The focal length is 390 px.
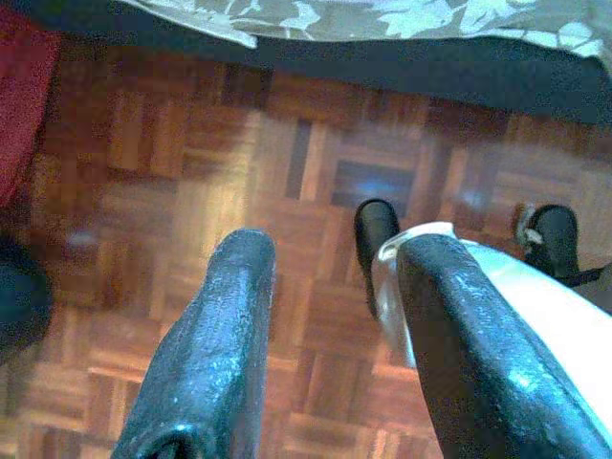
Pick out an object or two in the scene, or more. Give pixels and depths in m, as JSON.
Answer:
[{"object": "parquet floor", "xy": [153, 192], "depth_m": 0.674}]

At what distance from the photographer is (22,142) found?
0.620m

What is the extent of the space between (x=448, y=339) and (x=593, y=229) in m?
0.724

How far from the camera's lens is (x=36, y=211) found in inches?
27.03

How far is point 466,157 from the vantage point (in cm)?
63.5

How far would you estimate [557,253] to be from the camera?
2.023ft

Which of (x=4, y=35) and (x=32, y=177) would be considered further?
(x=32, y=177)

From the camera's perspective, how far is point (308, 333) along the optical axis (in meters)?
0.697

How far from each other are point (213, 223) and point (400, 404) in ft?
1.557

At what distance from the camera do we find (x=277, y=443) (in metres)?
0.752

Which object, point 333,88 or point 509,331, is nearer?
point 509,331

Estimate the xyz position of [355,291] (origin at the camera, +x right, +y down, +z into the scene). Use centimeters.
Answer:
(7.9, 11.2, 68.2)

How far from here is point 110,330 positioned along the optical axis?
0.722 meters

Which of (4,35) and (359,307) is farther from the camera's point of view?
(359,307)

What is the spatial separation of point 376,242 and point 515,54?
12.43 inches

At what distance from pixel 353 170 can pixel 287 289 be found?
235 millimetres

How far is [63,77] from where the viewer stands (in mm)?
639

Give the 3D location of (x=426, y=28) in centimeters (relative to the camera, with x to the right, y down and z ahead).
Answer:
(9.9, -16.9, 32.8)
